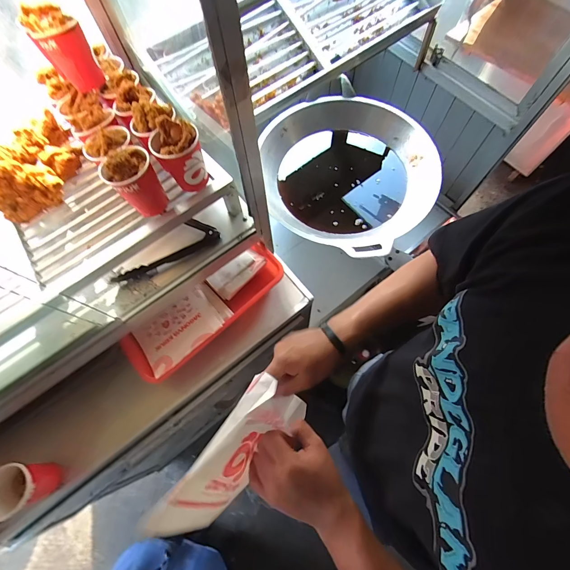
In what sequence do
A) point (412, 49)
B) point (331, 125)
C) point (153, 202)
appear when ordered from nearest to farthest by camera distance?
point (153, 202) → point (412, 49) → point (331, 125)

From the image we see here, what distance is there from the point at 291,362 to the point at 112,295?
375mm

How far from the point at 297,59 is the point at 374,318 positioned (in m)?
0.682

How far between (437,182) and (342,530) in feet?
2.884

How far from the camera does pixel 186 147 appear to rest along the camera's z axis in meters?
0.467

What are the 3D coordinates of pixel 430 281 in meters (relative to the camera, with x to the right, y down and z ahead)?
(0.215, -0.005, 0.456)

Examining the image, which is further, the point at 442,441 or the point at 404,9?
the point at 404,9

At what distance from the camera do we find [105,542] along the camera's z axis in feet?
4.087

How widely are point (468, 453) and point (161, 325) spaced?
1.920 ft

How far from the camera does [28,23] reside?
0.477 m

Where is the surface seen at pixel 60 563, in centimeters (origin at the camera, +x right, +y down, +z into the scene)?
(-88.8, 110.0, 121.7)

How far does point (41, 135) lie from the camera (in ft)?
1.994

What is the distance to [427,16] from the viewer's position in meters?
0.821

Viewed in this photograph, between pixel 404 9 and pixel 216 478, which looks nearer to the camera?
pixel 216 478

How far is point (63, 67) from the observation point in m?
0.513

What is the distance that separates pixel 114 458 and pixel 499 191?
2.119 metres

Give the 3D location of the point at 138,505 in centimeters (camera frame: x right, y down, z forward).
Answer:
(-61.5, 92.7, 129.6)

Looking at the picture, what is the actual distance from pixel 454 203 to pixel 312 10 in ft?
2.615

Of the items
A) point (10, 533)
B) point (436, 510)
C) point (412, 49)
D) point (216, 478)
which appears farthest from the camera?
point (412, 49)

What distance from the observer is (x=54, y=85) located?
1.896 feet

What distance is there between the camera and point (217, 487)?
420 mm

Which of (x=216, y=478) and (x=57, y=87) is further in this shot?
(x=57, y=87)

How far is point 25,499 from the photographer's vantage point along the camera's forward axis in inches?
19.82
